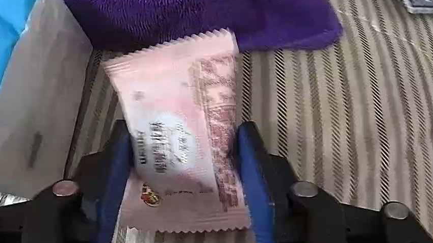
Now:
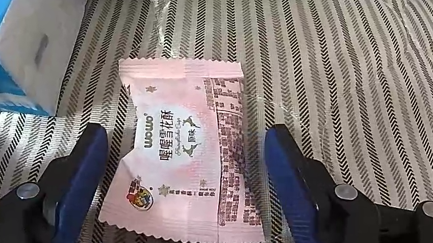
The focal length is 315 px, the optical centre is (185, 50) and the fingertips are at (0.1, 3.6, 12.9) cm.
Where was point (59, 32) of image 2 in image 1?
[54, 123]
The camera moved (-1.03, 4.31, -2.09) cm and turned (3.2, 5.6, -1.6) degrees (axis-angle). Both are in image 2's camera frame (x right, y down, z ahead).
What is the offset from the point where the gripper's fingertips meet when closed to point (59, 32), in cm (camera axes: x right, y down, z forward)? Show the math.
In image 1: (54, 123)
Lens distortion: significant, but it mostly cancels in the depth
Without the rotation = (54, 123) rotated by (-3.2, -5.6, 1.6) degrees = (12, 141)
Parallax in y = 141 - 32 = 109 px
Pixels from centre = 141 - 50 = 91 px
Depth = (focal length * move down - pixels from centre * move ahead) / parallax = (315 * 4.31 - 91 * (-2.09)) / 109 = (1357.65 - (-190.19)) / 109 = 1547.84 / 109 = 14.2 cm
Right of the camera ≈ -6.1 cm
Down from the camera ≈ -0.9 cm
From the fingertips = (right, down, depth) - fingertips = (-6.1, -0.9, 14.2) - (0.1, 3.6, 12.9) = (-6.2, -4.5, 1.3) cm
Would the fingertips close on that exact spot? no
